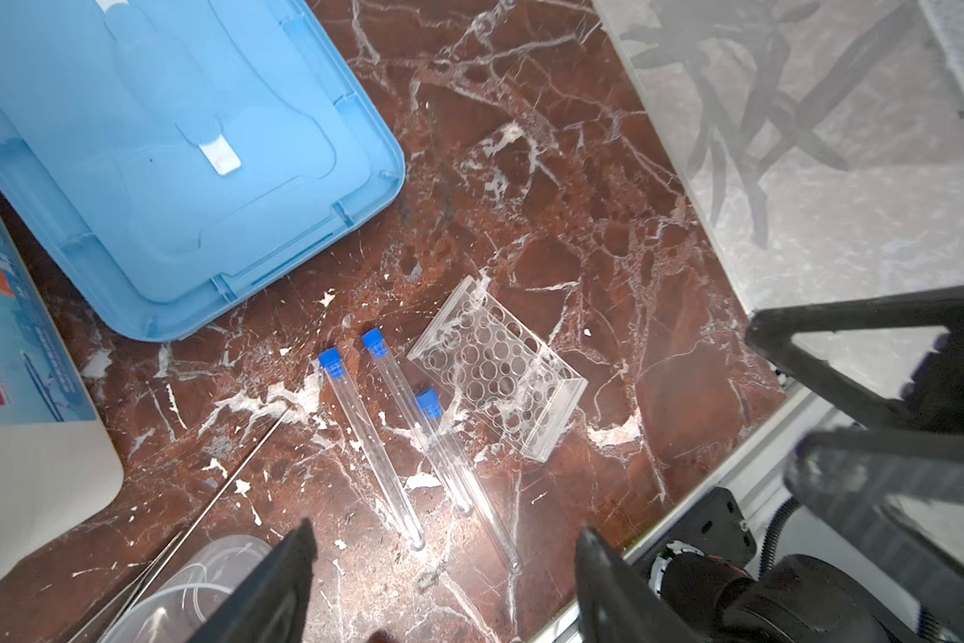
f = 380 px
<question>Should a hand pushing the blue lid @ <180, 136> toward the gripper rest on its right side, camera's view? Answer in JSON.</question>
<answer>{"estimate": "no"}</answer>
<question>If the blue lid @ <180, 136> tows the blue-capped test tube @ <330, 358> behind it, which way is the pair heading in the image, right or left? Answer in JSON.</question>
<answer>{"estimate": "left"}</answer>
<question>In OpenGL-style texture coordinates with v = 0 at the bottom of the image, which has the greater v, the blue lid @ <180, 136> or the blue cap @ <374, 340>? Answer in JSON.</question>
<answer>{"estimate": "the blue lid"}</answer>
